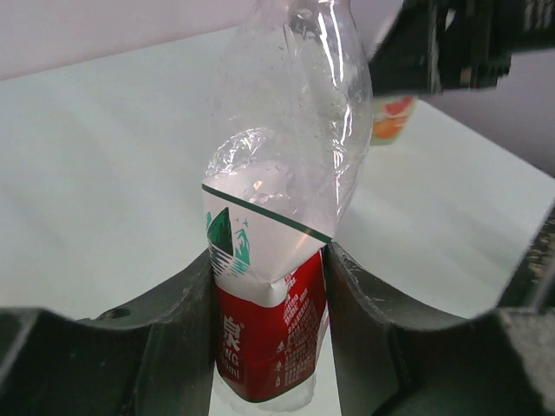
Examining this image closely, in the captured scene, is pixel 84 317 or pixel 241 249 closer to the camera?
pixel 241 249

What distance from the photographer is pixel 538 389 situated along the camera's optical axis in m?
0.031

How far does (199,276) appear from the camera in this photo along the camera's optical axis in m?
0.105

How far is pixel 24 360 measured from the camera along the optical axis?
0.118 ft

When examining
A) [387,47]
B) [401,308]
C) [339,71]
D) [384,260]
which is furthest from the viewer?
[384,260]

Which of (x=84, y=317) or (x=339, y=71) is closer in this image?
(x=339, y=71)

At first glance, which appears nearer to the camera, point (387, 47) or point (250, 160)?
point (250, 160)

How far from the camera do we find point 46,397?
0.130 ft

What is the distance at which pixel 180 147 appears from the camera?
47.7 centimetres

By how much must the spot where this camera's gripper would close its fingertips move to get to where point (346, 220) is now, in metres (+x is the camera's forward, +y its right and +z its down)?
(0.292, 0.088, -0.005)

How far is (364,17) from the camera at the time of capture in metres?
0.746

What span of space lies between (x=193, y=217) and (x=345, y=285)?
0.327 meters

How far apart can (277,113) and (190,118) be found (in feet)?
1.463

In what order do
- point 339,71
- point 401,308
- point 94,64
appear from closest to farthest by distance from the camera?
point 401,308
point 339,71
point 94,64

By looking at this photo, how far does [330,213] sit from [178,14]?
0.693 meters

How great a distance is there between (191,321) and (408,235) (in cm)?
40.4

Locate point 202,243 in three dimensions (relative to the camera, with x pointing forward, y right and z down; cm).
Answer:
(38.3, -8.8, 3.8)

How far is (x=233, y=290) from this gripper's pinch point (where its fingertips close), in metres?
0.042

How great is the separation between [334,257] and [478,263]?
1.276ft

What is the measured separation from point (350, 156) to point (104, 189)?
38.5cm

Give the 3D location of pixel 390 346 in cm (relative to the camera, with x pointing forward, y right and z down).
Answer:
(6.0, 2.0, 2.4)

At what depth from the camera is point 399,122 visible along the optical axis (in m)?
0.521

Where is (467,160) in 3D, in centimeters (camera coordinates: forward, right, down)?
(57.0, 31.7, -8.4)

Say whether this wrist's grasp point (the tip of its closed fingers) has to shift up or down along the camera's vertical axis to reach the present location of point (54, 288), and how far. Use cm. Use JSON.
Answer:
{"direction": "down", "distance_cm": 5.7}

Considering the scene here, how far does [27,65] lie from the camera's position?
52.4 cm

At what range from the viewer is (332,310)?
0.125 m

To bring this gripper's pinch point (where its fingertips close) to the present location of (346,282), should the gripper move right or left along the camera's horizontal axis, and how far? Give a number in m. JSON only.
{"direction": "right", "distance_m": 0.021}
